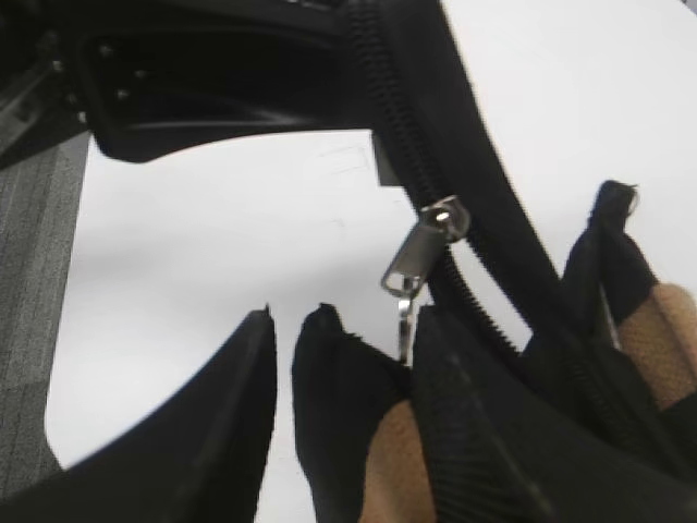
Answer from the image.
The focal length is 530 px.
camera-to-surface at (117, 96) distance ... 13 cm.
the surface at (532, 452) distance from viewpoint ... 7 cm.
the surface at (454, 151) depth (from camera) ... 11 cm.
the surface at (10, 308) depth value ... 141 cm.
